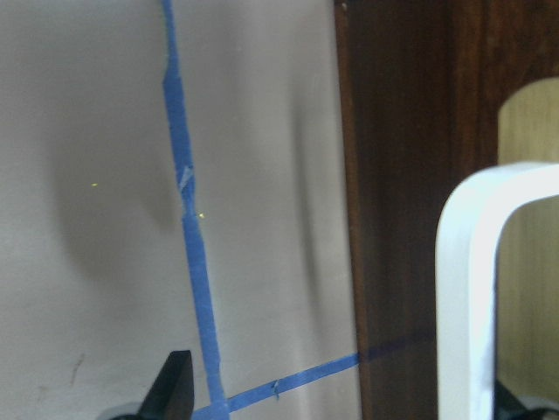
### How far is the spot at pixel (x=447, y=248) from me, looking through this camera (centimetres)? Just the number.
15.1

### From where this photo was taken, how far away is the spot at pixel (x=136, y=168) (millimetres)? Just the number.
221

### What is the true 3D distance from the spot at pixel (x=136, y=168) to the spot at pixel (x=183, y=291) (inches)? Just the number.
3.1

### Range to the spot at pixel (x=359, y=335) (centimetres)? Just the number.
29.8

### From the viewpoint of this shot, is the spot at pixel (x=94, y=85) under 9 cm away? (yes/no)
no

